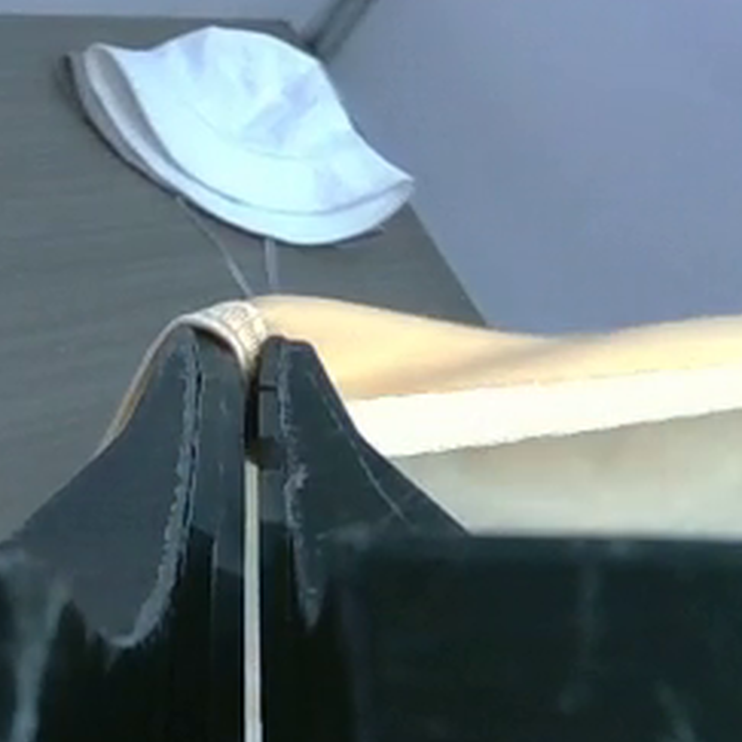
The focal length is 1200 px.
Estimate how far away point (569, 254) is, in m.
1.06
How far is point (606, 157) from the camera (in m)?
1.03
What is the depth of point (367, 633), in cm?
3.3
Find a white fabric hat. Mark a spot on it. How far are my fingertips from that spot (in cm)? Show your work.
Where the fingertips would meet: at (244, 352), depth: about 14.9 cm
White fabric hat: at (224, 114), depth: about 103.4 cm
Ahead = object depth - fingertip depth = 103.4 - 14.9 = 88.5 cm
Right of the fingertips: about -3.7 cm
Down from the fingertips: about -9.6 cm
Straight-line distance = sqrt(ahead^2 + right^2 + down^2) = sqrt(88.5^2 + (-3.7)^2 + (-9.6)^2) = 89.1 cm
